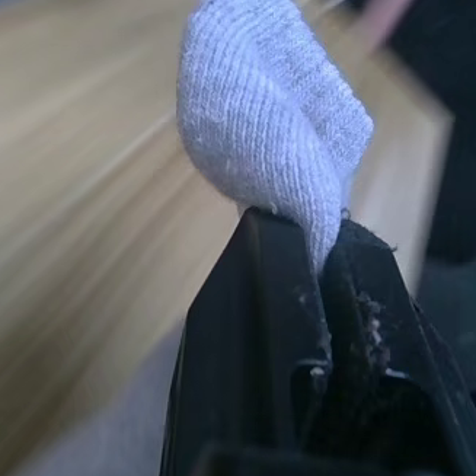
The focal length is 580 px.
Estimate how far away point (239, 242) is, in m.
0.075
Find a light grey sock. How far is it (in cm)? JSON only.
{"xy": [272, 125], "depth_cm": 7.9}
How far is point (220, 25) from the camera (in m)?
0.086
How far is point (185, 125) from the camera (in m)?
0.083
